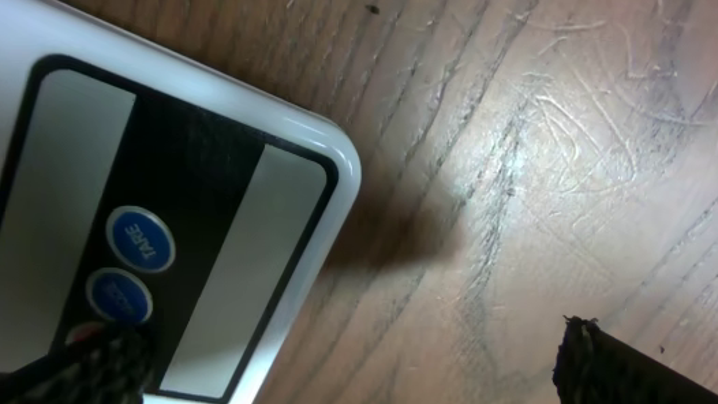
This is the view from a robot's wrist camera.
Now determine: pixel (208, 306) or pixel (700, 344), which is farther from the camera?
pixel (700, 344)
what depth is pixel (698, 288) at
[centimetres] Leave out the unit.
14.9
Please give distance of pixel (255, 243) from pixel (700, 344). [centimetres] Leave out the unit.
16.5
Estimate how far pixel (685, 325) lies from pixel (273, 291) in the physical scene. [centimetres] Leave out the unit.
14.5
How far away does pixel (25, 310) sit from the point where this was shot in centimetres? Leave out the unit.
8.4
